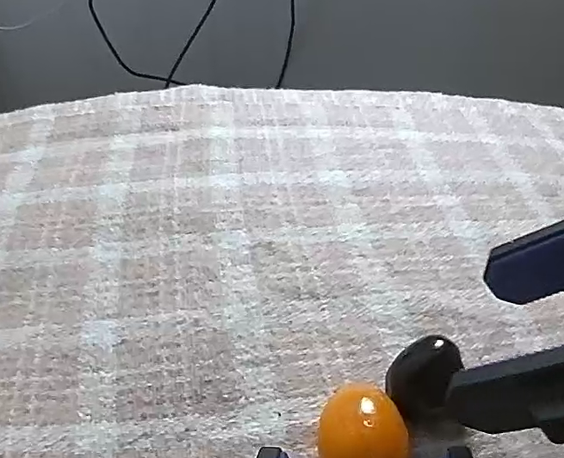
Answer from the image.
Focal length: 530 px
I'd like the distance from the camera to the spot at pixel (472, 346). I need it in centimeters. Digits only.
17
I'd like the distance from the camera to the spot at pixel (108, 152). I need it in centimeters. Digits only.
24
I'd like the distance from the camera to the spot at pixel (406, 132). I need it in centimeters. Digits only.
28
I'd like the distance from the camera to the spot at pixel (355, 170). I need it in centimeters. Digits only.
24
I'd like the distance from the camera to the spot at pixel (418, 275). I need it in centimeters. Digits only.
19
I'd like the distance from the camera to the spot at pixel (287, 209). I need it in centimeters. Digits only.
22
